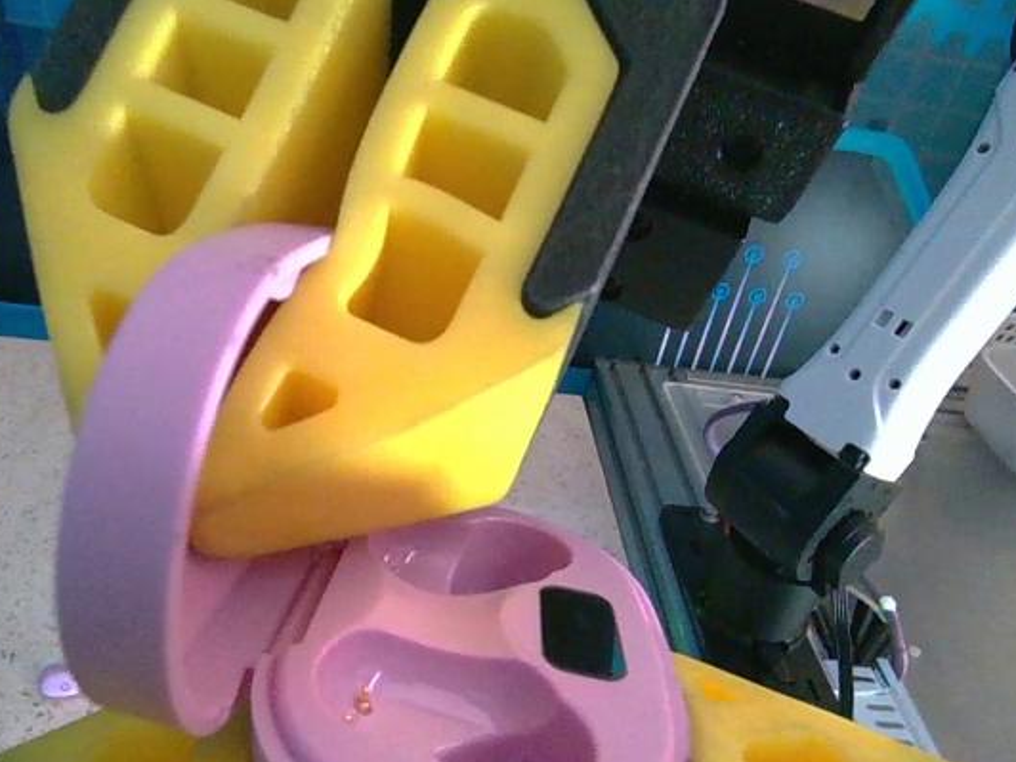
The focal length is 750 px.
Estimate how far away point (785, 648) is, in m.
0.441
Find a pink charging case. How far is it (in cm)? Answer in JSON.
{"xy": [457, 688], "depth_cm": 7.0}
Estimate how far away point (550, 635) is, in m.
0.073
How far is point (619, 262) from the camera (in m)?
0.119
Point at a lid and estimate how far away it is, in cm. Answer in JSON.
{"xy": [165, 625], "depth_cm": 4.8}
